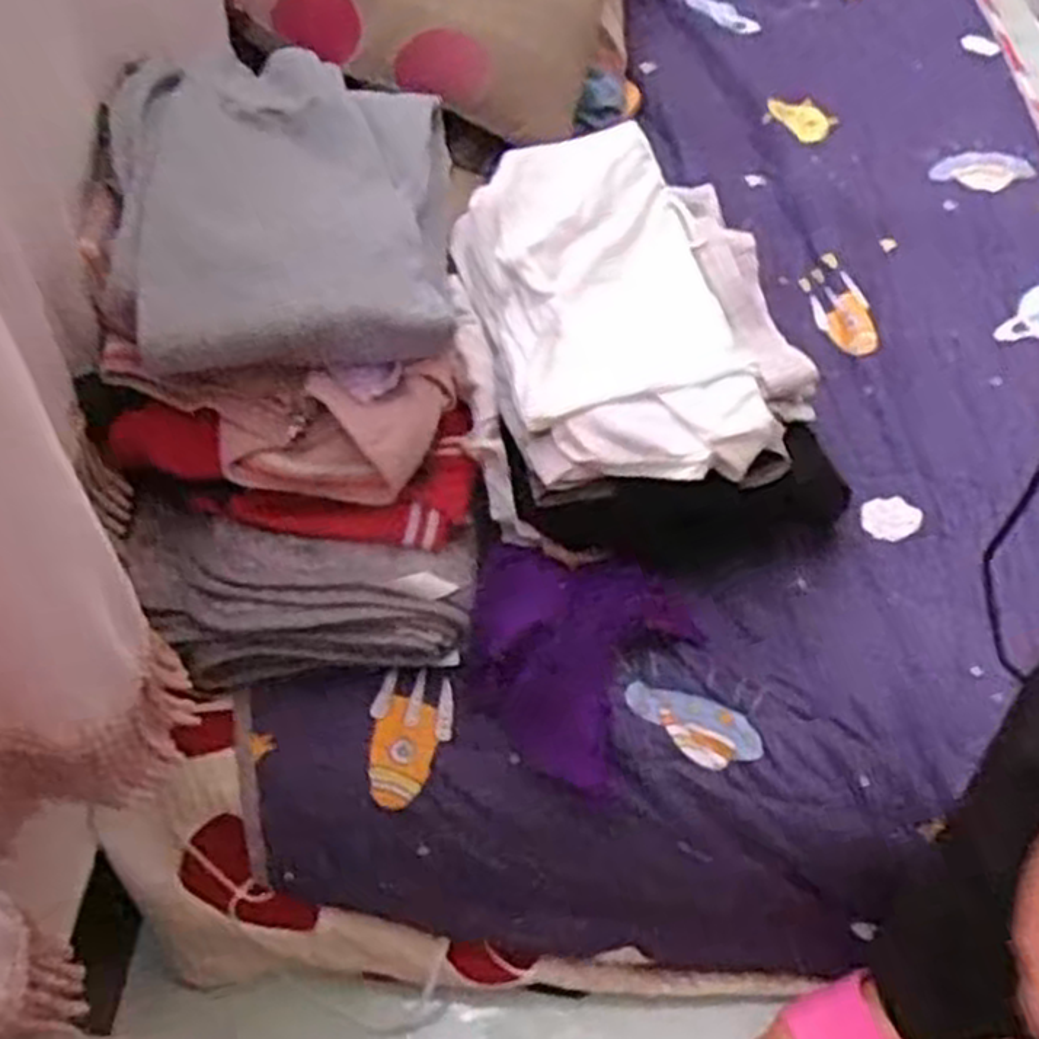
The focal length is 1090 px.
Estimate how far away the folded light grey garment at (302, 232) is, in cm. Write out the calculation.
Endpoints: (117, 228), (450, 228)
True size ≈ 26.8 cm
Size in pixels = 450 − 117 = 333 px
Distance = focal length × true size ÷ size in pixels = 1090 × 26.8 ÷ 333 = 87.7 cm
